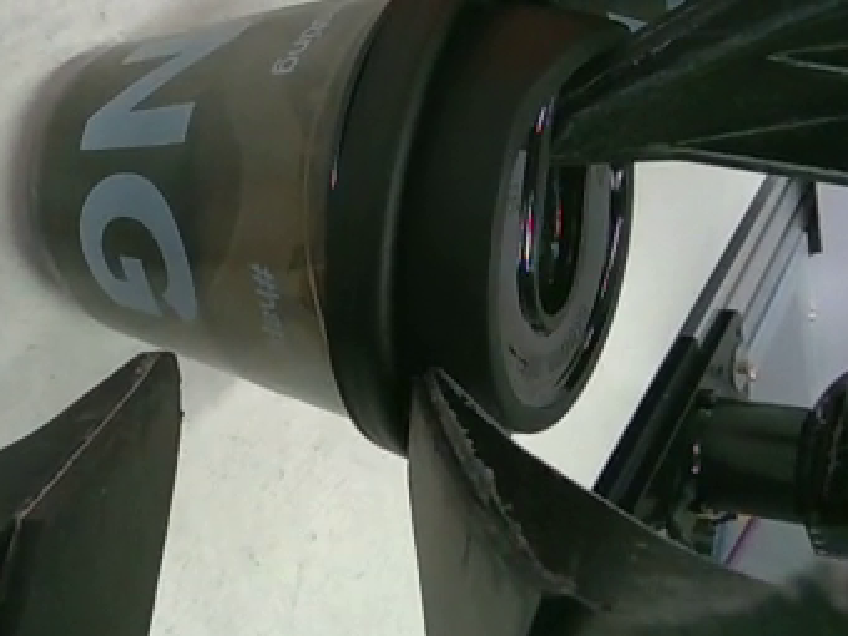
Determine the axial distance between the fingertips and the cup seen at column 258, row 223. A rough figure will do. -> 0.02 metres
